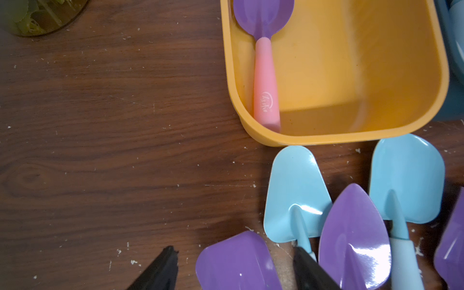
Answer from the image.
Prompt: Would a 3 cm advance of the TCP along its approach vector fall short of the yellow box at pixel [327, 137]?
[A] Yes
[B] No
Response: A

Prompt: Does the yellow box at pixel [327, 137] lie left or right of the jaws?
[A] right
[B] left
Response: A

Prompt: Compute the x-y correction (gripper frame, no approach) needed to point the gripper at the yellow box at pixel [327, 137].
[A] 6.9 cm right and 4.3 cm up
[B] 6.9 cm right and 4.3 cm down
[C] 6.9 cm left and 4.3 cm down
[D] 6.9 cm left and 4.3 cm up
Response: A

